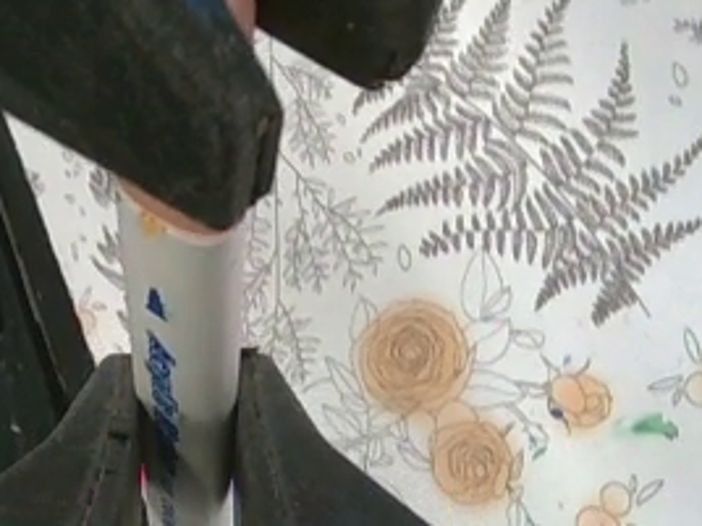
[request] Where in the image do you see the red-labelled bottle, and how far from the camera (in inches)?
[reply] I can't answer that: there isn't a red-labelled bottle in the photo.
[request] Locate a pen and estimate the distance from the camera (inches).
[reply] x=189, y=365, 4.2 in
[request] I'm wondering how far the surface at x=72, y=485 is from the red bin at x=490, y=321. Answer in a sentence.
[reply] This image doesn't seem to have a red bin in it.
